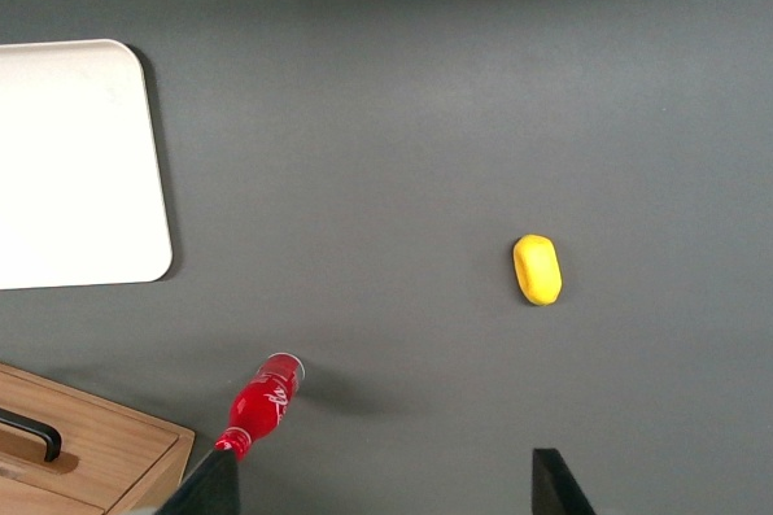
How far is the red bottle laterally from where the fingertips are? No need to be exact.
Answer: Left by 14 cm
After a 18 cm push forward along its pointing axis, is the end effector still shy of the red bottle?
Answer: Yes
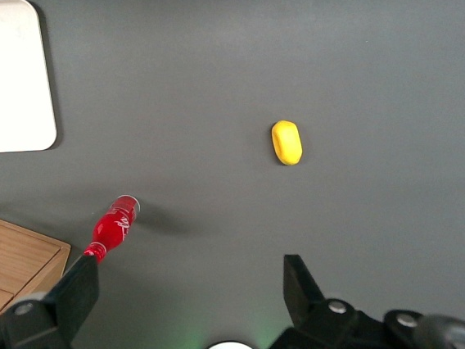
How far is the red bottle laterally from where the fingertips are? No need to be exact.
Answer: Left by 14 cm
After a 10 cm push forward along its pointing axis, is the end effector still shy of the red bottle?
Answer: Yes
